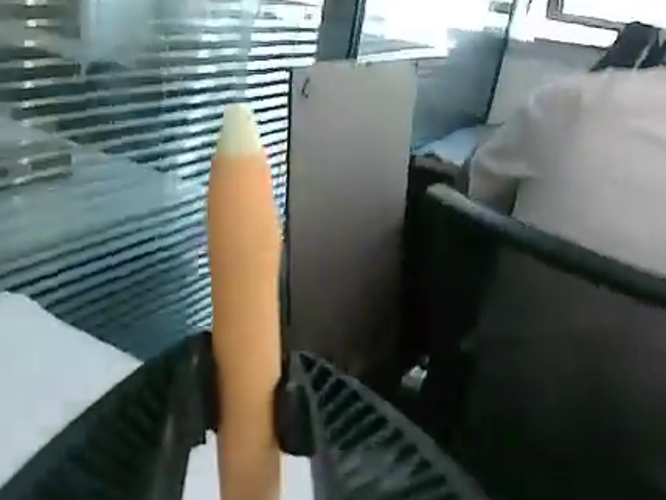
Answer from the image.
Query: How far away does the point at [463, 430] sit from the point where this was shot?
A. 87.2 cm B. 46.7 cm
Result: A
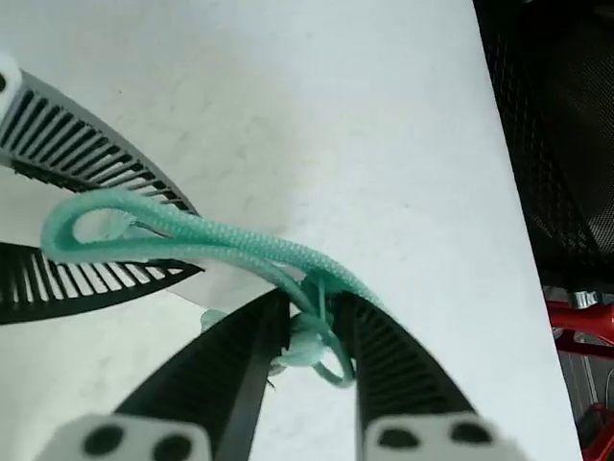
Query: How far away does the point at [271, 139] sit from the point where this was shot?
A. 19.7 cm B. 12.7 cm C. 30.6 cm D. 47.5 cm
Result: C
